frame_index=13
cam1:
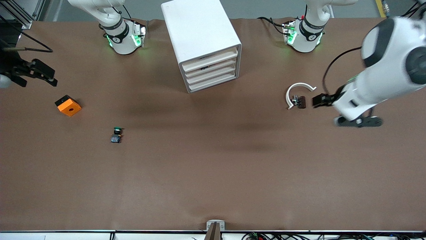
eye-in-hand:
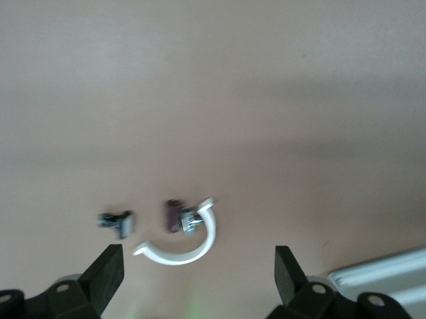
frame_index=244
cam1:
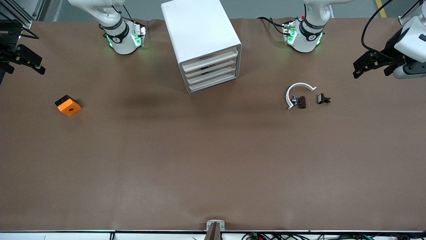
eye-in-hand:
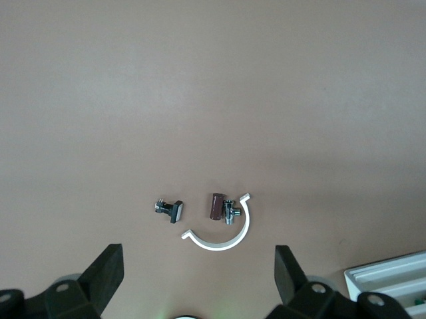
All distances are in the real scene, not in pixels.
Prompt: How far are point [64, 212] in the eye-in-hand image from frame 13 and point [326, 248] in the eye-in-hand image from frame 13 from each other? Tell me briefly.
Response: 561 mm

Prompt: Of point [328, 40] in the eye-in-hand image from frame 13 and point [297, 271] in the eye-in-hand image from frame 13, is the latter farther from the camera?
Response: No.

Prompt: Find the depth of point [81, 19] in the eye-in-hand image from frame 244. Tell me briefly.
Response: Looks like 582 mm.

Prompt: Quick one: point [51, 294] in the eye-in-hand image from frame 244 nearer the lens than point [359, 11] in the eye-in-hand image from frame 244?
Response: Yes.

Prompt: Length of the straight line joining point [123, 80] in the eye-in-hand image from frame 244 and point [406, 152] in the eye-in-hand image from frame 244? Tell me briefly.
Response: Looks like 695 mm.

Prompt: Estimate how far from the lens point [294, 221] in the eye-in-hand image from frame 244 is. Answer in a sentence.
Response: The depth is 649 mm.

